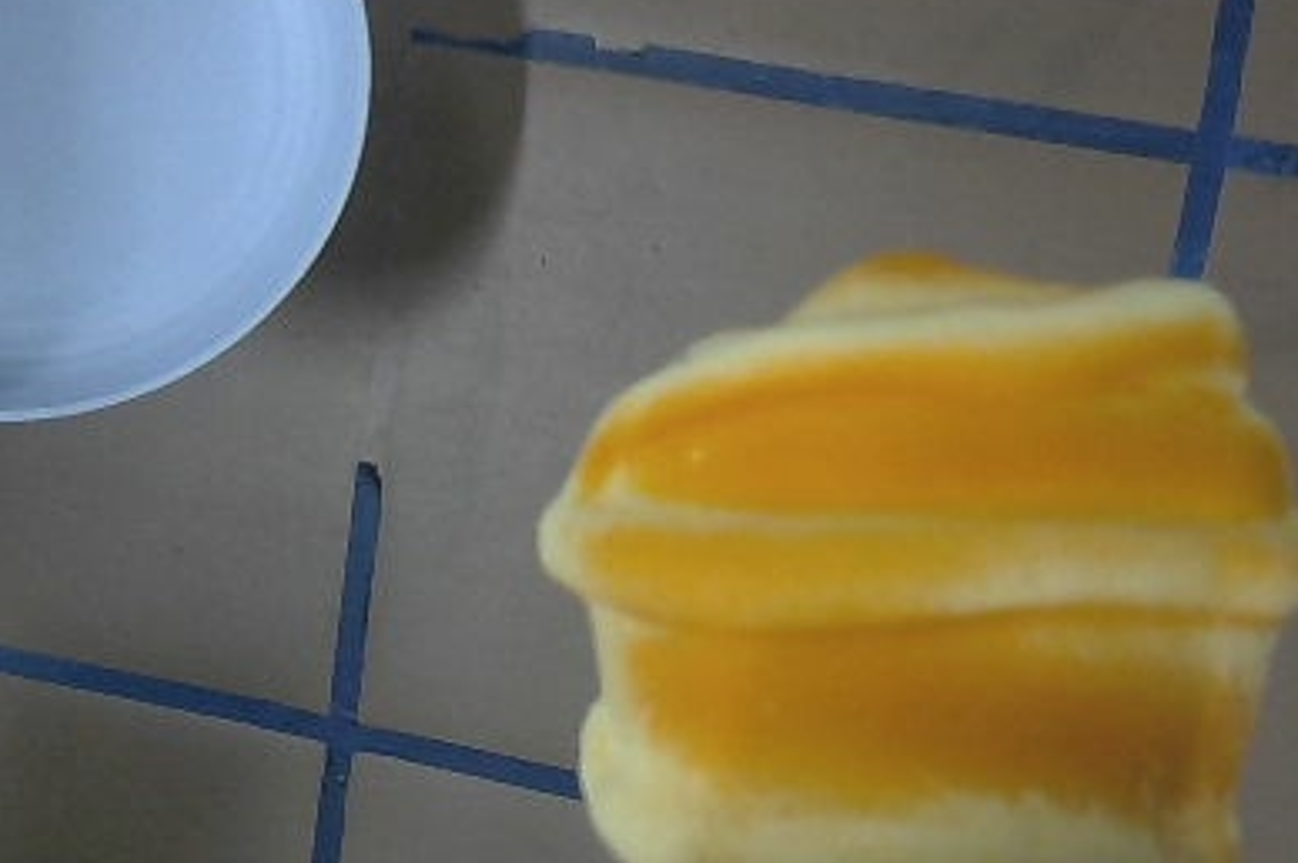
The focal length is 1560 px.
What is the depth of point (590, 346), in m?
0.499
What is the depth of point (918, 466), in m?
0.123
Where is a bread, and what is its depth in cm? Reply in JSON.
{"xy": [924, 637], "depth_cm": 12.1}
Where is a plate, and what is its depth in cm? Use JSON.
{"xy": [1, 38], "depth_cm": 51.2}
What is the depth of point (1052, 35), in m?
0.462
